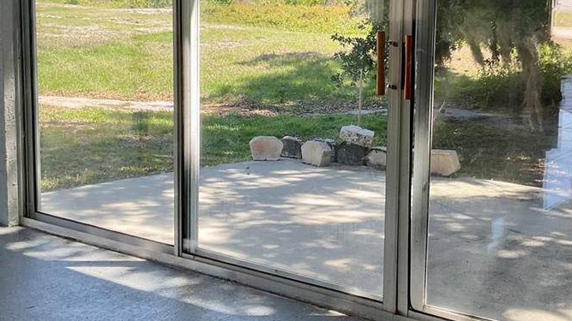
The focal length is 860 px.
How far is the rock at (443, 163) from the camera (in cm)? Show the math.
Edges: (430, 163), (460, 163)
Actual size ~ 24.2 cm
Size in pixels = 460 - 430 = 30 px
Depth = focal length * actual size / size in pixels = 860 * 24.2 / 30 = 693.7 cm
